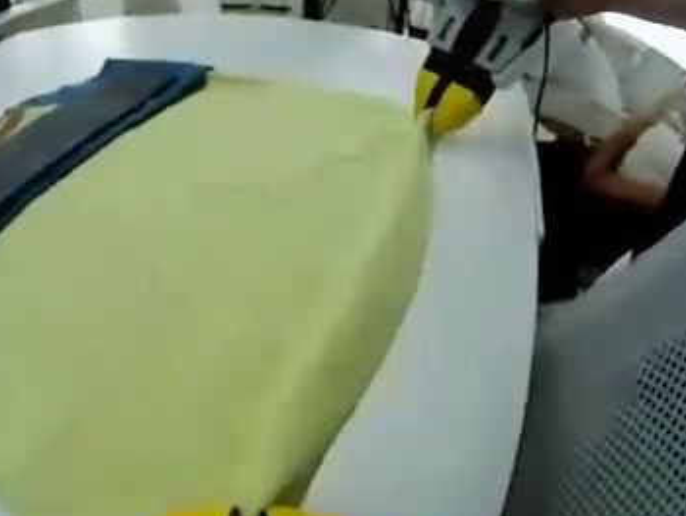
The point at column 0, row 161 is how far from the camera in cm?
23.8 cm
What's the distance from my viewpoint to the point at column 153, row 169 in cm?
24.0 cm
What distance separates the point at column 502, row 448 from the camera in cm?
14.1 cm
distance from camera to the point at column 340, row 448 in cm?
13.3 cm
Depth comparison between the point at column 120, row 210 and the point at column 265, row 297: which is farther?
the point at column 120, row 210
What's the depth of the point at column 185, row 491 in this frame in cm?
11.1 cm
